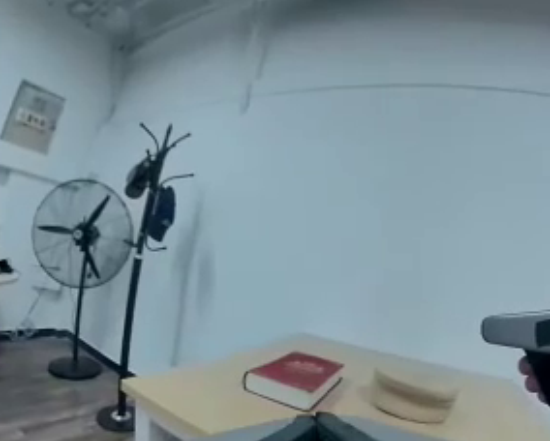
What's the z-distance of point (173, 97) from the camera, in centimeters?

235.0

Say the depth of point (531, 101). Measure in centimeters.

110.4

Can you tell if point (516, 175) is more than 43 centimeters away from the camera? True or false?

True.

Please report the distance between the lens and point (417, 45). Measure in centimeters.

146.9

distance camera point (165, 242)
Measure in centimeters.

198.0

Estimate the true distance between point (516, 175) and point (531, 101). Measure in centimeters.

42.4

